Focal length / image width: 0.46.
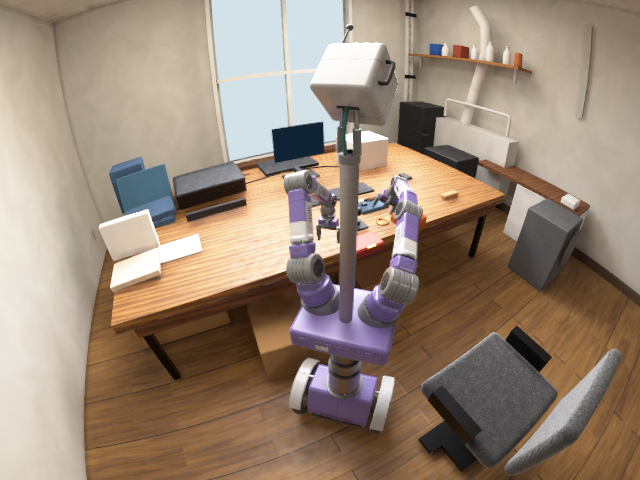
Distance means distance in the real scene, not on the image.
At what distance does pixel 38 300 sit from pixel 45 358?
0.427 metres

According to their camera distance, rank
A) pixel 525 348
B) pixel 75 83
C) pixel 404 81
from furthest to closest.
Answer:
pixel 404 81 → pixel 75 83 → pixel 525 348

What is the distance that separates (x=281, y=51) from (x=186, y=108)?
1.378 meters

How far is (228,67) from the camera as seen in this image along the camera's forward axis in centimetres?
301.5

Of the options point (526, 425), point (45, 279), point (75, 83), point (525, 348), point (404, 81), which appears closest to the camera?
point (526, 425)

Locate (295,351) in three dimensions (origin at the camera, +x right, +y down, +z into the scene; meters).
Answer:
(-0.151, 0.688, 1.736)

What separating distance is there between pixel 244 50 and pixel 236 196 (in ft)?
6.535

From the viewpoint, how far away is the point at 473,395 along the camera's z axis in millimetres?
1118

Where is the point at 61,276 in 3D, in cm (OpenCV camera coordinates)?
(-223.7, 31.6, 185.9)

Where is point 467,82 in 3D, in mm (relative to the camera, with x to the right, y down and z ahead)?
(2131, -2276, 3490)

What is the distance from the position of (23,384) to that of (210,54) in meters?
3.512

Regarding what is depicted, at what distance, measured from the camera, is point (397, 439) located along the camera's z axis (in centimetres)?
145.3

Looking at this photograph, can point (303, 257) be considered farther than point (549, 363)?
No

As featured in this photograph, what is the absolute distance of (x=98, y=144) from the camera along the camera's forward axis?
276.5 centimetres

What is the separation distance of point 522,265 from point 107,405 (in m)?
3.838

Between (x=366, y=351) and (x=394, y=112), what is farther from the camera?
(x=394, y=112)

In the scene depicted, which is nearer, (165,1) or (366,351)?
(366,351)

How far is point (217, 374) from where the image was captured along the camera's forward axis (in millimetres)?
1872

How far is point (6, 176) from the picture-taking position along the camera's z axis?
1209mm

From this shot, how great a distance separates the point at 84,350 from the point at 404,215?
8.854ft

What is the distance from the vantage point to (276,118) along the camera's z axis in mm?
3640

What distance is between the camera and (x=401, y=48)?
389.3 centimetres

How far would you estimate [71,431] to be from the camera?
1.182 meters
